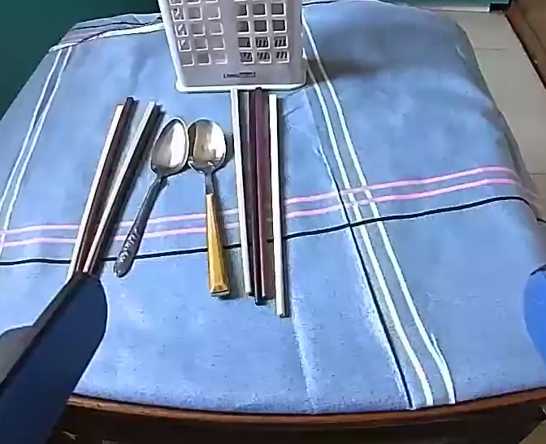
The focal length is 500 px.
Prompt: please estimate depth for the spot at pixel x=282, y=413
Roughly is fine. Answer in a sentence.
Response: Looking through the camera, the spot at pixel x=282, y=413 is about 29 cm away.

Prompt: please estimate depth for the spot at pixel x=124, y=299
Roughly is fine. Answer in a sentence.
Response: Looking through the camera, the spot at pixel x=124, y=299 is about 35 cm away.

Prompt: please estimate depth for the spot at pixel x=262, y=254
Roughly is fine. Answer in a sentence.
Response: Looking through the camera, the spot at pixel x=262, y=254 is about 37 cm away.

Prompt: please estimate depth for the spot at pixel x=247, y=119
Roughly is fine. Answer in a sentence.
Response: Looking through the camera, the spot at pixel x=247, y=119 is about 46 cm away.

